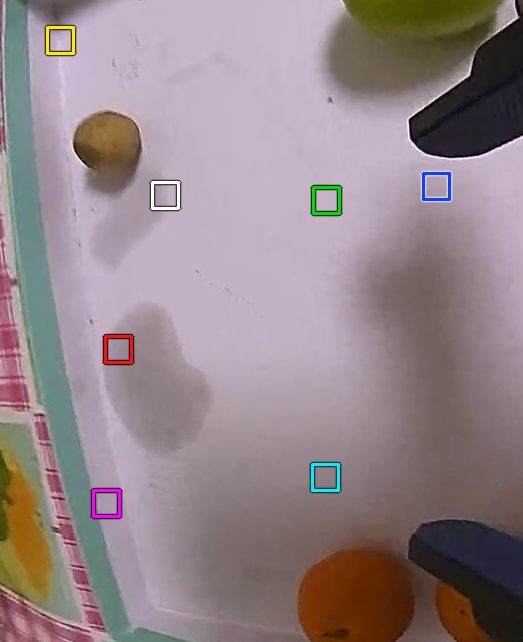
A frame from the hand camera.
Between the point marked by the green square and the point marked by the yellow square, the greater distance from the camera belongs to the point marked by the yellow square.
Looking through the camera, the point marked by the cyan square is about 19.3 centimeters away.
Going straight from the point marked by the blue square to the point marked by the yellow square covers 17.4 centimeters.
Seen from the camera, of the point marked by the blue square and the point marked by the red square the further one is the point marked by the red square.
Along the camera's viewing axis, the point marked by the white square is 20.6 centimeters out.
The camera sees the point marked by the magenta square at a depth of 22.8 centimeters.
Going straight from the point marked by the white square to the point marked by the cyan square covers 11.7 centimeters.
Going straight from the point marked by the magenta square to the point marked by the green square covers 15.3 centimeters.
